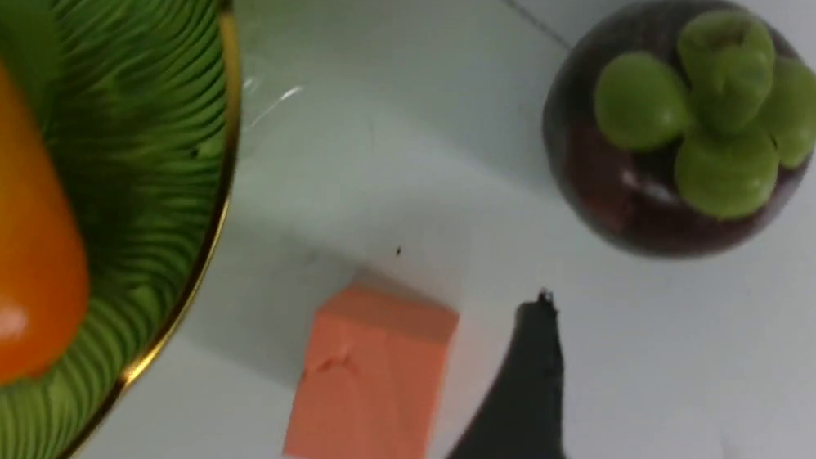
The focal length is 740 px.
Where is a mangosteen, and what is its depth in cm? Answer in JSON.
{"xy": [670, 132], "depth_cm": 15.9}
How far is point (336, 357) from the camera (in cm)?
19.4
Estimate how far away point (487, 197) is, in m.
0.22
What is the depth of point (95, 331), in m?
0.21
